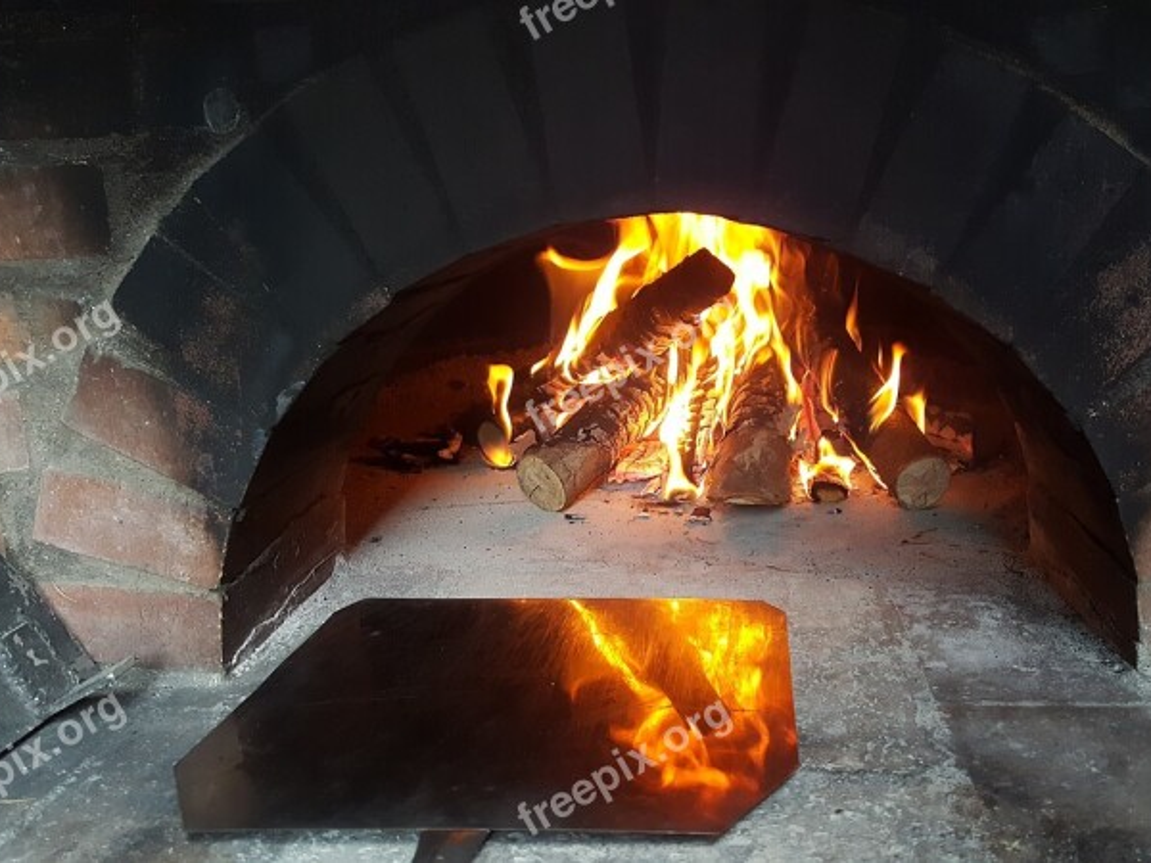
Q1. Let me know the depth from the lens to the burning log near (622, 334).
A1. 1.80 meters

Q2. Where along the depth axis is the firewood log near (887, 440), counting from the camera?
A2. 1.67 meters

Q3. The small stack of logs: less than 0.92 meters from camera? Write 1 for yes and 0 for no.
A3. 0

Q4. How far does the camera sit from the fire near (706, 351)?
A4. 1.86 meters

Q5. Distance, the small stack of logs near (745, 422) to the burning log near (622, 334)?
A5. 0.20 meters

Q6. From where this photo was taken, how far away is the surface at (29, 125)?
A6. 1.25 meters

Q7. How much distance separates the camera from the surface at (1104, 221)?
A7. 1.21 meters

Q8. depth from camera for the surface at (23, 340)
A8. 1.29 meters

